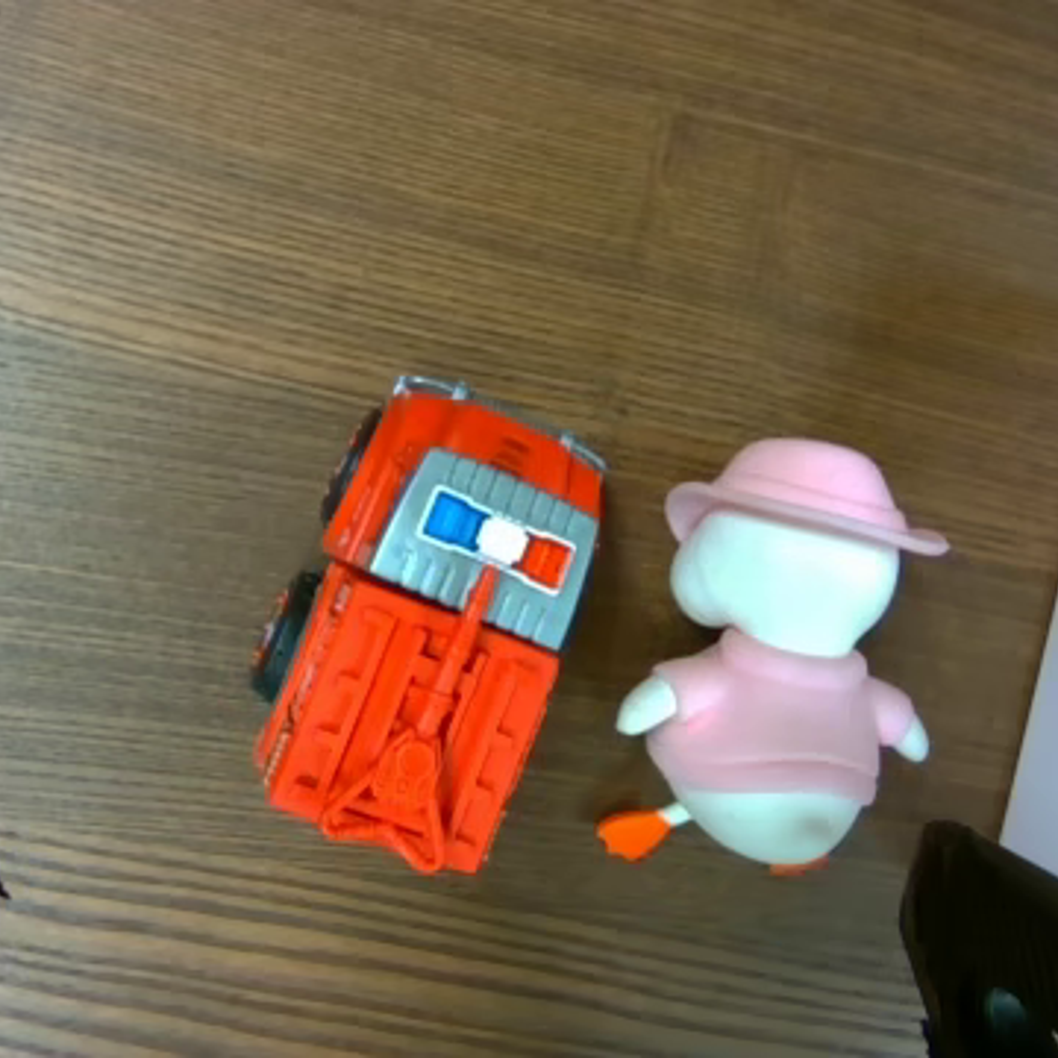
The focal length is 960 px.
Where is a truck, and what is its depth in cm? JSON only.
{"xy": [404, 671], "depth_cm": 18.1}
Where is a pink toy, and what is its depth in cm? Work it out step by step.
Position in the image: (768, 718)
Edge pixels: (752, 858), (819, 443)
Size in the image = sqrt((819 - 752)^2 + (858 - 443)^2) = 420 px
Real size: about 9.9 cm
Depth = focal length * real size / size in the image = 960 * 9.9 / 420 = 22.6 cm
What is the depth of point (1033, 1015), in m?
0.077
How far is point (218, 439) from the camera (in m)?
0.240
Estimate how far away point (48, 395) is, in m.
0.234
